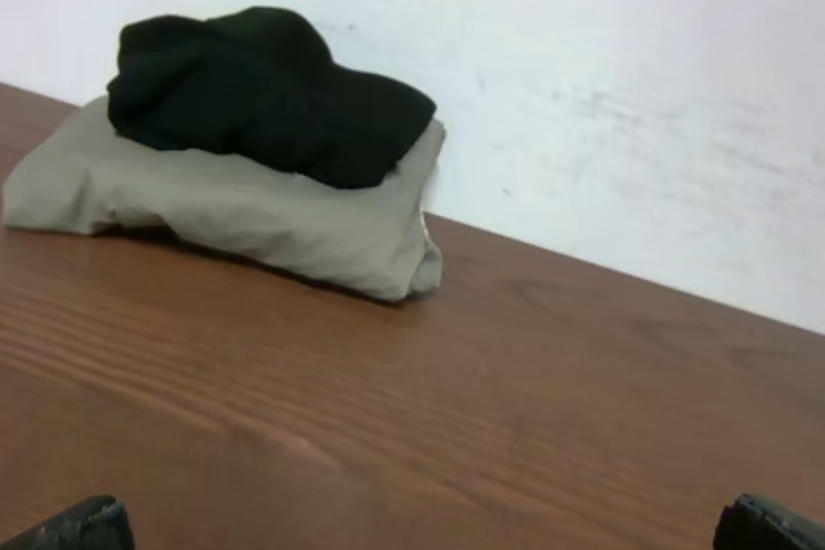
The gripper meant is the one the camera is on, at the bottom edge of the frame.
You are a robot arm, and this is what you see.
sideways alignment to the black garment at (228, 85) (inches): left by 5.5
Fingers up or down in cam image for the black garment at (228, 85): up
end effector approach distance the black garment at (228, 85) (inches): 15.1
